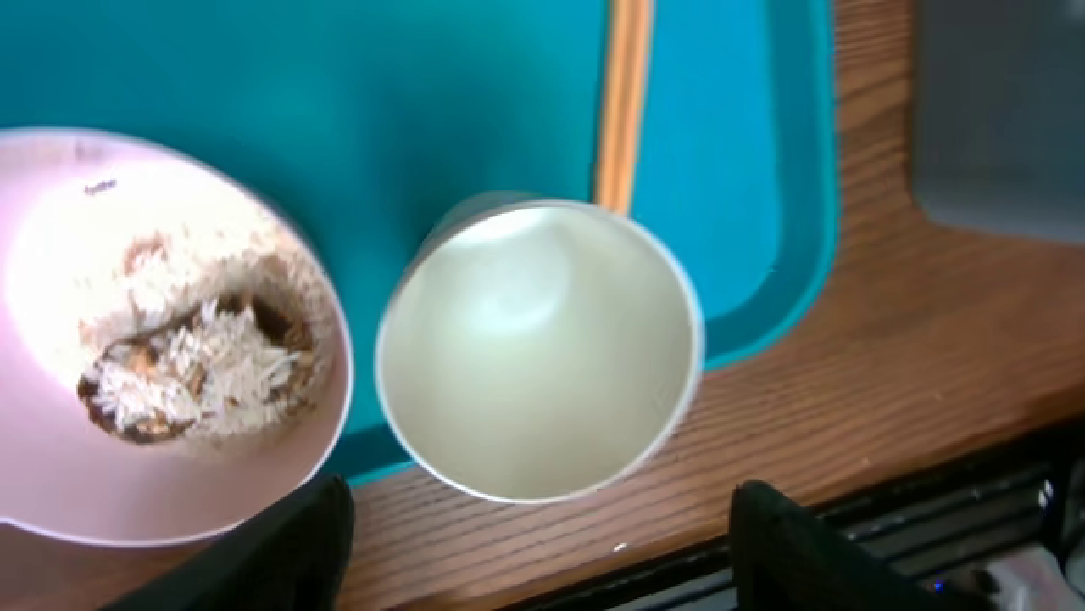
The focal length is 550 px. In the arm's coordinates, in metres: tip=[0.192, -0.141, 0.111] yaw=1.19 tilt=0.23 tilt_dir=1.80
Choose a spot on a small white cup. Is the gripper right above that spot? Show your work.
Small white cup: pixel (514, 263)
Spot straight below the gripper: (481, 293)
Offset right in the picture ≈ 0.009 m
Offset up in the picture ≈ 0.017 m
Picture right, in the arm's axes = (cos(yaw), sin(yaw)) = (cos(1.19), sin(1.19)) = (0.372, 0.928)
Picture up, in the arm's axes = (-sin(yaw), cos(yaw)) = (-0.928, 0.372)
Move = offset right · picture right + offset up · picture up = 0.009 · (0.372, 0.928) + 0.017 · (-0.928, 0.372) = (-0.012, 0.015) m
New position = tip + move = (0.192, -0.141) + (-0.012, 0.015) = (0.180, -0.126) m
Length of the move = √((-0.012)² + 0.015²) = 0.019 m
Lined up (within 0.02 m)? 0.019 < 0.02, so yes
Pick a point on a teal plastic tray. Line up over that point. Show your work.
Teal plastic tray: pixel (378, 109)
Spot straight below the gripper: (481, 293)
Offset right in the picture ≈ -0.033 m
Offset up in the picture ≈ 0.066 m
Picture right, in the arm's axes = (cos(yaw), sin(yaw)) = (cos(1.19), sin(1.19)) = (0.372, 0.928)
Picture up, in the arm's axes = (-sin(yaw), cos(yaw)) = (-0.928, 0.372)
Move = offset right · picture right + offset up · picture up = -0.033 · (0.372, 0.928) + 0.066 · (-0.928, 0.372) = (-0.074, -0.006) m
New position = tip + move = (0.192, -0.141) + (-0.074, -0.006) = (0.118, -0.147) m
Length of the move = √((-0.074)² + (-0.006)²) = 0.074 m
Lined up before moving (within 0.02 m)? 0.074 ≥ 0.02, so no
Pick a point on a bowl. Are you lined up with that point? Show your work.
Bowl: pixel (104, 491)
Spot straight below the gripper: (481, 293)
Offset right in the picture ≈ -0.121 m
Offset up in the picture ≈ -0.047 m
Picture right, in the arm's axes = (cos(yaw), sin(yaw)) = (cos(1.19), sin(1.19)) = (0.372, 0.928)
Picture up, in the arm's axes = (-sin(yaw), cos(yaw)) = (-0.928, 0.372)
Move = offset right · picture right + offset up · picture up = -0.121 · (0.372, 0.928) + (-0.047) · (-0.928, 0.372) = (-0.001, -0.130) m
New position = tip + move = (0.192, -0.141) + (-0.001, -0.130) = (0.191, -0.271) m
Length of the move = √((-0.001)² + (-0.130)²) = 0.130 m
Lined up (within 0.02 m)? 0.130 ≥ 0.02, so no
